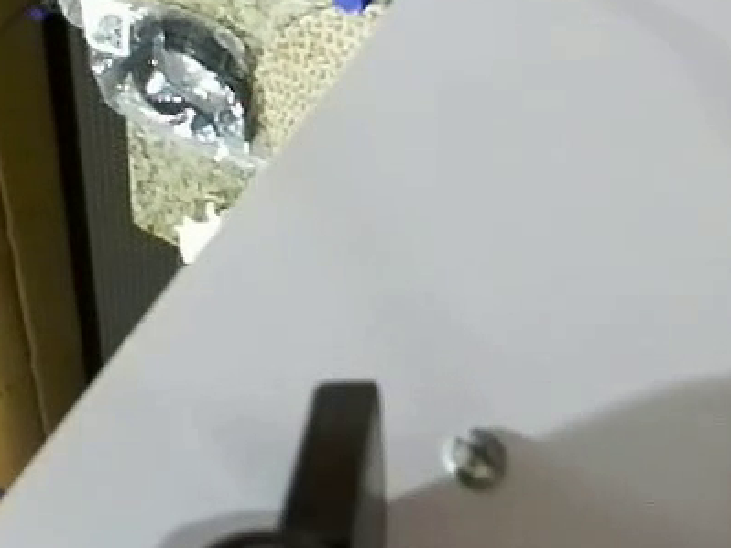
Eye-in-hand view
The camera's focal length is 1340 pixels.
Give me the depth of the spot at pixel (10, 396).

347.4 cm or so.

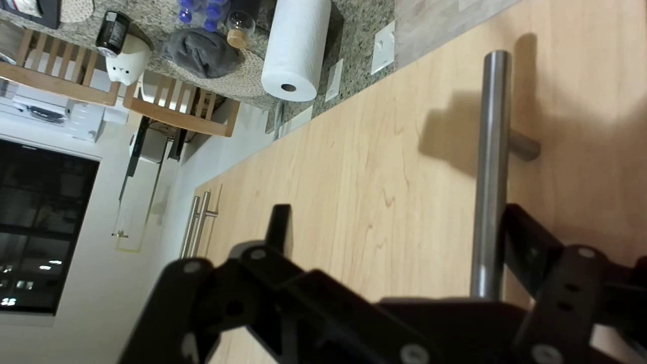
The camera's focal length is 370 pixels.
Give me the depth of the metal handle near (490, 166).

15.1 cm or so.

